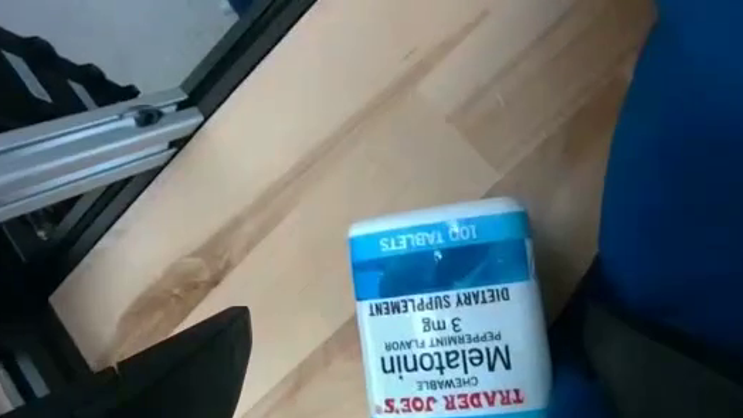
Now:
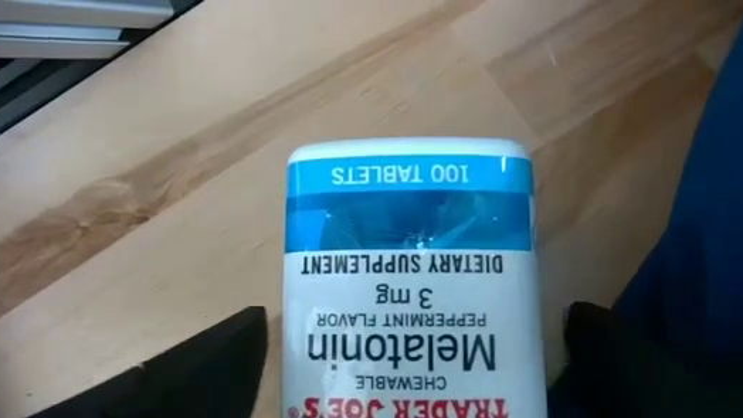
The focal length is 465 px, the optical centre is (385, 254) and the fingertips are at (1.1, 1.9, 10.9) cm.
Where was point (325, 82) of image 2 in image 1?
[328, 153]
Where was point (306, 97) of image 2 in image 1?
[316, 168]
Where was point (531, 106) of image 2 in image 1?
[488, 146]
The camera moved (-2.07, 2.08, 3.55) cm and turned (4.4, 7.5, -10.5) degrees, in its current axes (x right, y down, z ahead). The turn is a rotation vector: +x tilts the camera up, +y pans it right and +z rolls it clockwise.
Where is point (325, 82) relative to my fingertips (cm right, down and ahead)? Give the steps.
Match in image 1: (328, 153)
Lens distortion: small
With the camera's turn undone = (328, 153) rotated by (-4.4, -7.5, 10.5) degrees = (283, 174)
Parallax in y = 174 - 82 = 92 px
Pixels from centre = 174 - 254 = -80 px
Depth = (focal length × move down - pixels from centre × move ahead) / parallax = (465 × 2.08 - (-80) × 3.55) / 92 = (967.2 - (-284)) / 92 = 1251.2 / 92 = 13.6 cm
Right of the camera = (x - centre x) × depth / focal length = (325 - 385) × 13.6 / 465 = -1.8 cm
Down from the camera = (y - centre y) × depth / focal length = (82 - 254) × 13.6 / 465 = -5.0 cm
From the fingertips = (right, down, depth) - fingertips = (-1.8, -5.0, 13.6) - (1.1, 1.9, 10.9) = (-2.9, -6.9, 2.7) cm
Would closing now pinch that exact spot? no
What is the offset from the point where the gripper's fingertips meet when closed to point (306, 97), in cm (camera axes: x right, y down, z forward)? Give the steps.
Match in image 1: (316, 168)
Lens distortion: small
With the camera's turn undone = (316, 168) rotated by (-4.4, -7.5, 10.5) degrees = (268, 186)
Parallax in y = 186 - 97 = 89 px
Pixels from centre = 186 - 254 = -68 px
Depth = (focal length × move down - pixels from centre × move ahead) / parallax = (465 × 2.08 - (-68) × 3.55) / 89 = (967.2 - (-241.4)) / 89 = 1208.6 / 89 = 13.6 cm
Right of the camera = (x - centre x) × depth / focal length = (306 - 385) × 13.6 / 465 = -2.3 cm
Down from the camera = (y - centre y) × depth / focal length = (97 - 254) × 13.6 / 465 = -4.6 cm
From the fingertips = (right, down, depth) - fingertips = (-2.3, -4.6, 13.6) - (1.1, 1.9, 10.9) = (-3.4, -6.5, 2.7) cm
Would closing now pinch that exact spot? no
